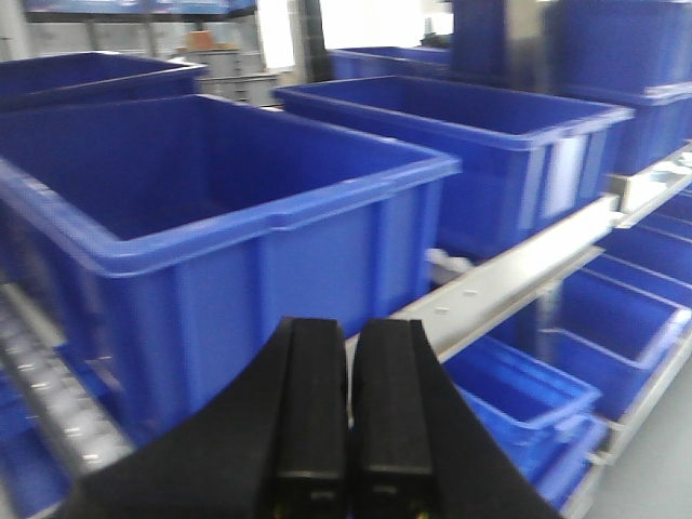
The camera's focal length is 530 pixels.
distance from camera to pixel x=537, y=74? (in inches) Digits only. 40.8
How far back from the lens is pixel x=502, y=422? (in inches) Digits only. 30.5
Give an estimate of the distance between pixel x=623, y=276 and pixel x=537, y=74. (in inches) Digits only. 31.3
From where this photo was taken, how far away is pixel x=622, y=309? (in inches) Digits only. 55.9
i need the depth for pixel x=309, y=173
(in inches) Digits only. 27.0
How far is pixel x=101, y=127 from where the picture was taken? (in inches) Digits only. 29.0
